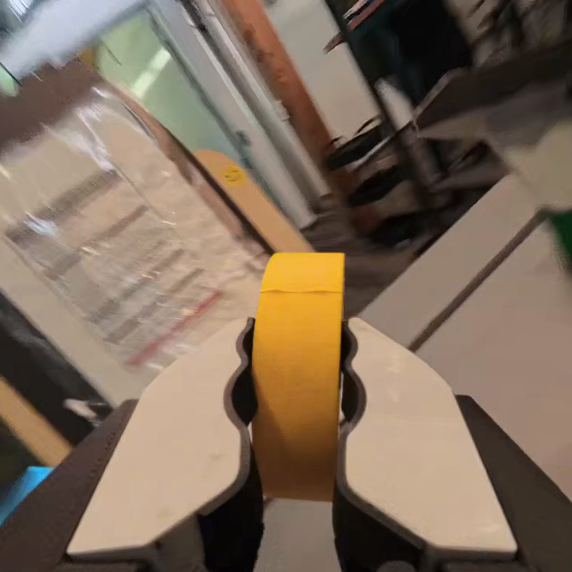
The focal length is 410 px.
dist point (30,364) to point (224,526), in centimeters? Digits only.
39
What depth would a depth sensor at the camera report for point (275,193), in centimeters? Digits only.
440
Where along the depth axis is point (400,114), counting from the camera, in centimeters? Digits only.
356
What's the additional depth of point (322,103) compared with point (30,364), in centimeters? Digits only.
492
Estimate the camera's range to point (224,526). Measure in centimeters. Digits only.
6
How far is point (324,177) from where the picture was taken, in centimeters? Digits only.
317
